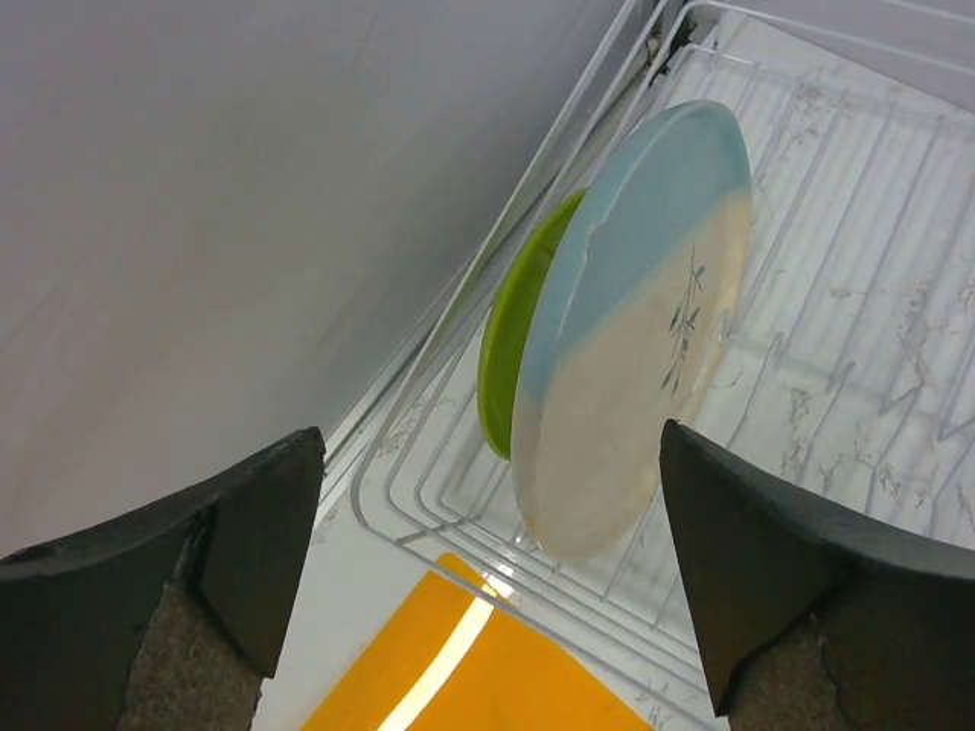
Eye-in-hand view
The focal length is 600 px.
Right or left: which way to slide the gripper toward the dish rack at 841,392? Answer in JSON.
=> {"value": "right"}
How far forward of the tool tip is the dish rack at 841,392, along the tool axis in m? Answer in JSON.
=> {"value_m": 0.135}
Side offset from my fingertips to the cream-and-light-blue plate at 637,297 in m? Answer in JSON. Positive means left.
=> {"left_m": -0.060}
